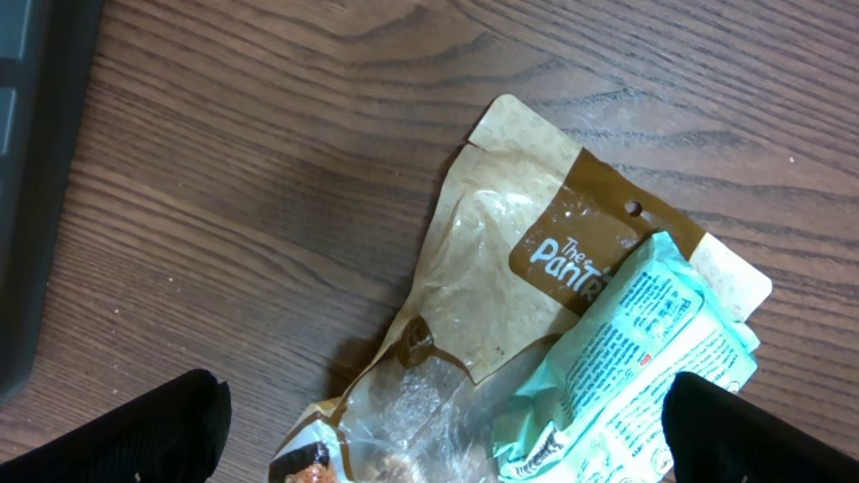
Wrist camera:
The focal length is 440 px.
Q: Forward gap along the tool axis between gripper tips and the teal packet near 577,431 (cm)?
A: 5.0 cm
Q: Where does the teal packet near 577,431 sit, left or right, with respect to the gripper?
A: right
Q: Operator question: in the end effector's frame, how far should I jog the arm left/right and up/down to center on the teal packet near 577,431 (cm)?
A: 5.9 cm right and 7.1 cm down
